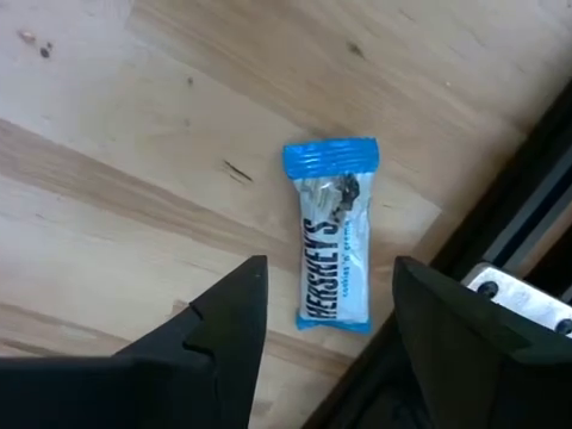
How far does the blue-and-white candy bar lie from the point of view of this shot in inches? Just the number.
5.7
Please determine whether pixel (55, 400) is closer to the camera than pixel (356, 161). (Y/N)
Y
